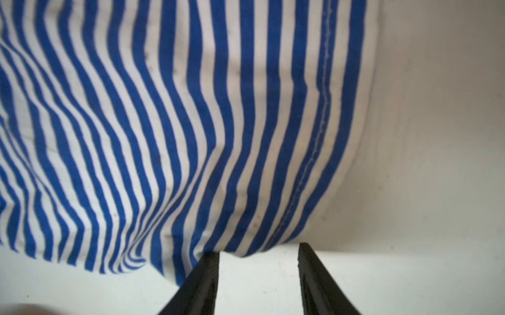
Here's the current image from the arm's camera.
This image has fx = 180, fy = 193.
Operator: Must the end effector translate rightward to align with the striped cloth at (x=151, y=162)? (yes/no)
Robot: no
